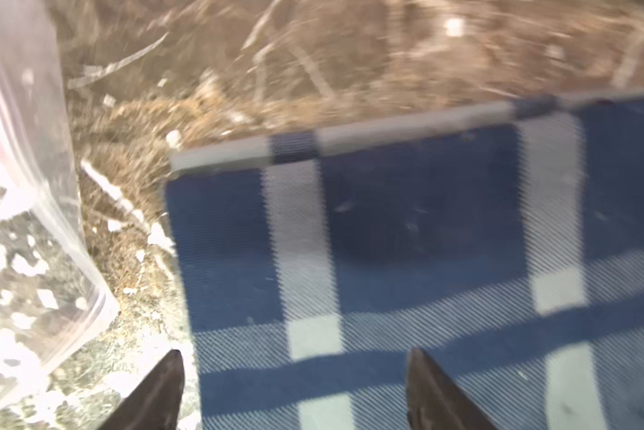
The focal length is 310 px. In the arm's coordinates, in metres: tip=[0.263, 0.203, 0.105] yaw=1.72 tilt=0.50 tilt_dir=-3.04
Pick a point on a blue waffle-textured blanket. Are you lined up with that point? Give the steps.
Blue waffle-textured blanket: at (477, 245)
Spot straight below the gripper: (291, 290)
Error right in the picture ≈ 0.110 m
Error up in the picture ≈ 0.026 m
Picture right, in the arm's axes = (cos(yaw), sin(yaw)) = (cos(1.72), sin(1.72)) = (-0.149, 0.989)
Picture up, in the arm's axes = (-sin(yaw), cos(yaw)) = (-0.989, -0.149)
Move = error right * picture right + error up * picture up = 0.110 * (-0.149, 0.989) + 0.026 * (-0.989, -0.149) = (-0.042, 0.105) m
New position = tip + move = (0.263, 0.203) + (-0.042, 0.105) = (0.221, 0.308) m
Distance to move = sqrt((-0.042)^2 + 0.105^2) = 0.113 m
Lined up (within 0.02 m)? 0.113 >= 0.02, so no
